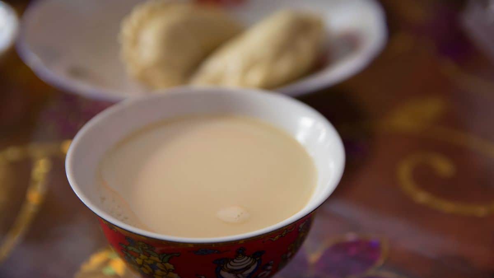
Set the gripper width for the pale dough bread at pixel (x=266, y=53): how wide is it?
About 39 mm.
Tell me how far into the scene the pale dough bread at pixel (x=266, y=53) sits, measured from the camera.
About 408 mm.
